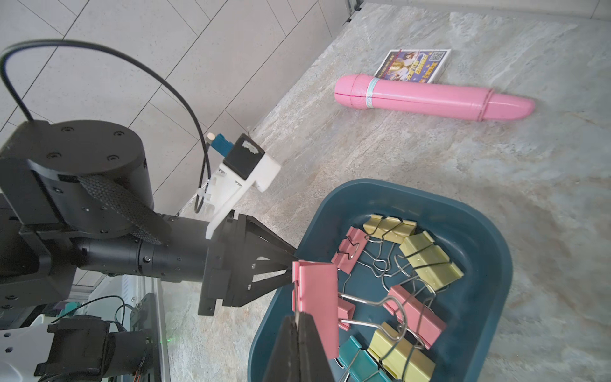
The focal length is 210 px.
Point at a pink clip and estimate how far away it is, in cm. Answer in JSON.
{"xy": [431, 324], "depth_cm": 19.2}
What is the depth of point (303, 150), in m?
0.388
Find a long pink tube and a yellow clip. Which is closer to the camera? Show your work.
Long pink tube: at (361, 92), depth ≈ 31.4 cm
Yellow clip: at (378, 226), depth ≈ 24.6 cm
Comparison: 24.6 < 31.4
Answer: yellow clip
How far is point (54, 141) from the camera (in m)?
0.137
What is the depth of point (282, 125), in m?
0.448
